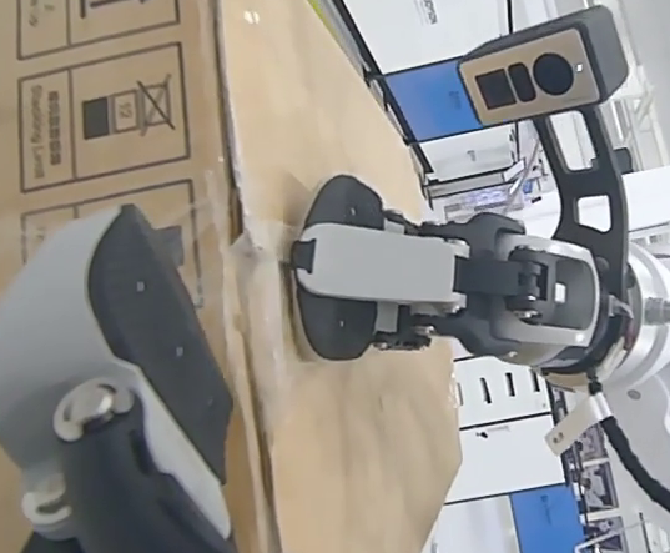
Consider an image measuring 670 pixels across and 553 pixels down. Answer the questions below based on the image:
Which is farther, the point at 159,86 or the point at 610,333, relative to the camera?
the point at 610,333

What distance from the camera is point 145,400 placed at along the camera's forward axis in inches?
3.59

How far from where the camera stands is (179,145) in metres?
0.158

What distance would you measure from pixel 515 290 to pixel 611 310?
2.90 inches

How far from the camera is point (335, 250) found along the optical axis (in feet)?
0.611

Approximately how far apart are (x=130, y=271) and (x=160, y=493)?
3.7 centimetres

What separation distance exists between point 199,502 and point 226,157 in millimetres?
92

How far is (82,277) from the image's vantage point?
0.099 meters

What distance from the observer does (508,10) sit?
10.915ft

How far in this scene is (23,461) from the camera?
9.4 centimetres

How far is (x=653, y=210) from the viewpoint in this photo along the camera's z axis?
4696 millimetres

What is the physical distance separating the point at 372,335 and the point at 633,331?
119mm

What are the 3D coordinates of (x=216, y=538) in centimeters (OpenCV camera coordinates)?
(-1.5, 3.3, 8.3)

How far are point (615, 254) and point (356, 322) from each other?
120mm

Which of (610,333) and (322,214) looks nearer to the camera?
(322,214)

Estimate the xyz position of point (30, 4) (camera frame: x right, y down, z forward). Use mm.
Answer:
(-84, -75, 173)

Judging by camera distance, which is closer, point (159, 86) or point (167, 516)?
point (167, 516)

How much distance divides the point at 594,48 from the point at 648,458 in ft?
0.694

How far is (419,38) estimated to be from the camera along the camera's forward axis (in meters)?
3.541

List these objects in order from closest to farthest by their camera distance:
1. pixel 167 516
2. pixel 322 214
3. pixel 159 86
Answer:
pixel 167 516
pixel 159 86
pixel 322 214

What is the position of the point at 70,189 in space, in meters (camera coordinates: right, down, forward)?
(-0.067, -0.023, 0.164)

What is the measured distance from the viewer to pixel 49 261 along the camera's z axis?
10.2cm

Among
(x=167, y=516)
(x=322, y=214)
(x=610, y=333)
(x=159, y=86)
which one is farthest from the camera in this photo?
(x=610, y=333)
